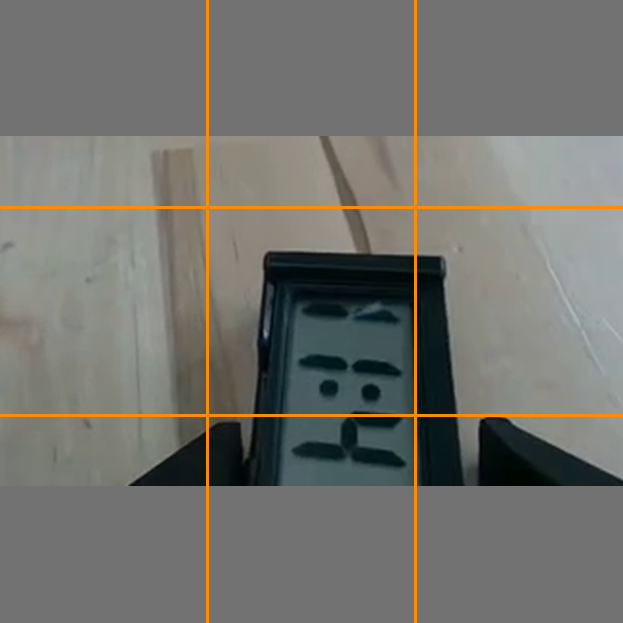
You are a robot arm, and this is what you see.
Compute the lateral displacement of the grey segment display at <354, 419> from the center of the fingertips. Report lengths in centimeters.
0.4 cm to the left
